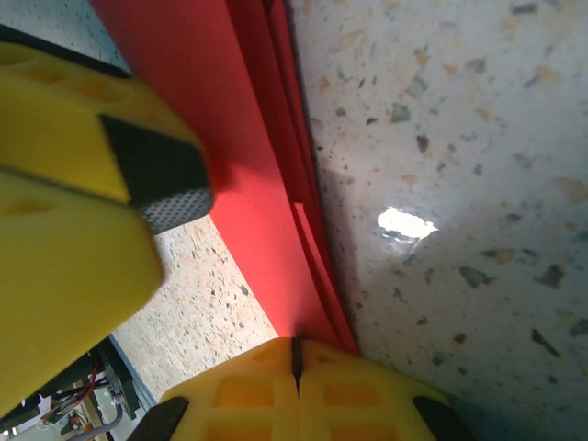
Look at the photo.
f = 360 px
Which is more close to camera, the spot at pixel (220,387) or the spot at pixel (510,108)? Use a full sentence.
Depth-wise, of the spot at pixel (220,387) and the spot at pixel (510,108), the nearer is the spot at pixel (510,108).
